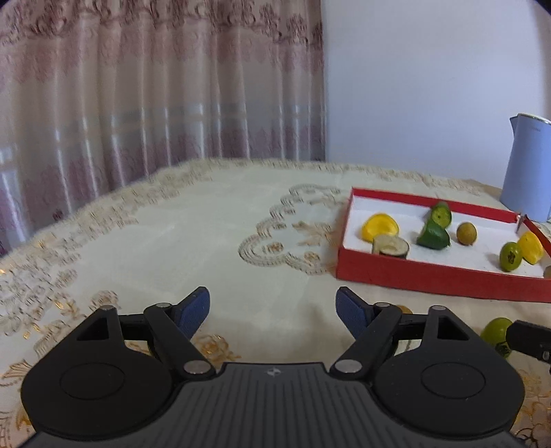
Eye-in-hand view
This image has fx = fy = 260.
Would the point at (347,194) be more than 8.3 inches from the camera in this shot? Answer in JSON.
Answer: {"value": true}
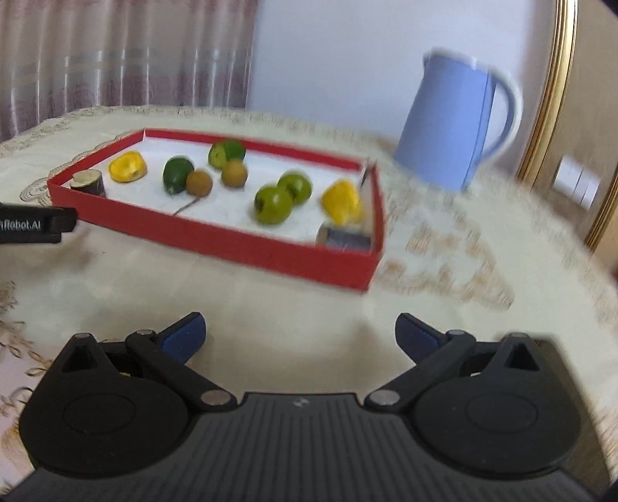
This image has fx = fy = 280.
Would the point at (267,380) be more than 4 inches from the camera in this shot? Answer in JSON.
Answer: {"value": true}
